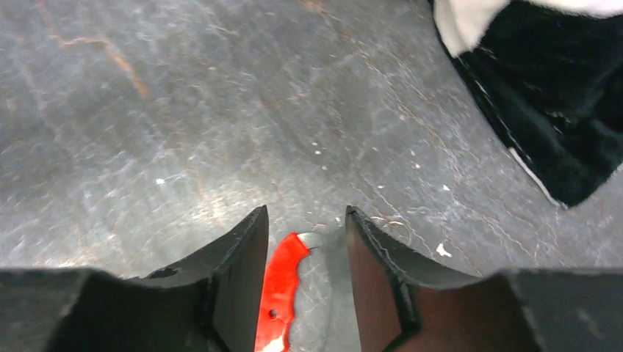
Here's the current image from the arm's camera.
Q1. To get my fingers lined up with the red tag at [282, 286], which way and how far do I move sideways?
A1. 0.7 inches left.

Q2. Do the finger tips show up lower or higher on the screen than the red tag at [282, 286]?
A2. Higher.

